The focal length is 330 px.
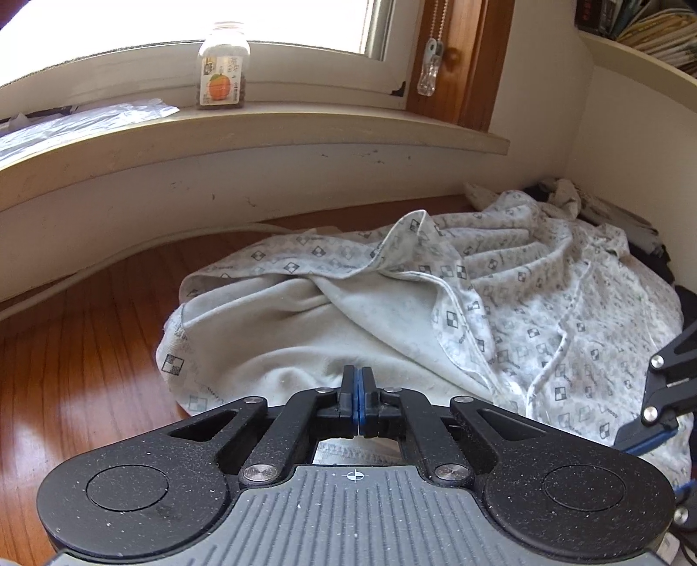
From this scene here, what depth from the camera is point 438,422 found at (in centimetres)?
8.3

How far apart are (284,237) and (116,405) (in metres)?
0.170

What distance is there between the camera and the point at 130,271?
0.709 ft

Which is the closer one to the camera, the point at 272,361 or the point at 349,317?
the point at 272,361

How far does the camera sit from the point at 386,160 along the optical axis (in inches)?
14.35

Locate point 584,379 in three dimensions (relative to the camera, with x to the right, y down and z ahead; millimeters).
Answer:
(162, 57, 181)

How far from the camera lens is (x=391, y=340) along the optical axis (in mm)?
191

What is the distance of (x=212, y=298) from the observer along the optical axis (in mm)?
173

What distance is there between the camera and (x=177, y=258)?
0.238 m

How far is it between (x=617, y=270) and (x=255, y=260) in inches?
18.11

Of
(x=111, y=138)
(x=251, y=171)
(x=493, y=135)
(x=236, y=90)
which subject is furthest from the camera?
(x=493, y=135)

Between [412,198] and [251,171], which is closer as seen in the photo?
[251,171]

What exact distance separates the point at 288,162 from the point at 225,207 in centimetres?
7.3

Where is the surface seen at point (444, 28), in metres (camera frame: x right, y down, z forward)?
(0.132, -0.392, 0.337)

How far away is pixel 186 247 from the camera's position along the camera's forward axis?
0.254m

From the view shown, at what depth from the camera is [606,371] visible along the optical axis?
0.629 feet

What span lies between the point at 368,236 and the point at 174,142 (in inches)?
6.96

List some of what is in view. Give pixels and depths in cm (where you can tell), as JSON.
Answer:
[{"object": "pale window ledge", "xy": [262, 131]}, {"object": "crumpled white garment", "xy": [545, 296], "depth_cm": 26.7}, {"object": "wooden counter", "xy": [87, 348], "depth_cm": 15.2}, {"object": "small clear jar", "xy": [223, 65]}]
